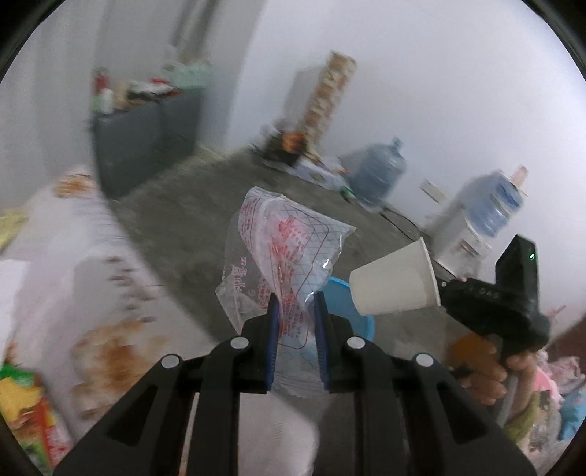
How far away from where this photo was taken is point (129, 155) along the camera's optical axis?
0.713 metres

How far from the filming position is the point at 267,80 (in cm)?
106.7

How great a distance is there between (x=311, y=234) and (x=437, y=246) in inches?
62.13

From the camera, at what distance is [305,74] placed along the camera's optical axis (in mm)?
1233

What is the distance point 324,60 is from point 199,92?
2.897 ft

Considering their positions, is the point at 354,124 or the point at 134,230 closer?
the point at 134,230

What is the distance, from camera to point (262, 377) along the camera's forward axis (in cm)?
6.6

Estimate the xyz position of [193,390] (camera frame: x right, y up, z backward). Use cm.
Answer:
(-3.7, -5.3, -6.5)

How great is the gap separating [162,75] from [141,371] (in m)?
1.209

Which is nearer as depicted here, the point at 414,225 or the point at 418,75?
the point at 418,75

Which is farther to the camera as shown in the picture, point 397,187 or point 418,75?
point 397,187

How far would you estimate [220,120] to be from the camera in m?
1.062

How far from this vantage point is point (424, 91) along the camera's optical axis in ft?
3.083

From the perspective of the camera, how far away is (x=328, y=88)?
3.479 ft

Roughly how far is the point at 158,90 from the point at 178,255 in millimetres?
757

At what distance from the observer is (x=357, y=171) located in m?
1.367

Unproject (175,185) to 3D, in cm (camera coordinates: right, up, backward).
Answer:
(-57.0, 29.7, -96.8)

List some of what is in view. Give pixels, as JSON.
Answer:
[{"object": "clear printed plastic bag", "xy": [282, 253]}]
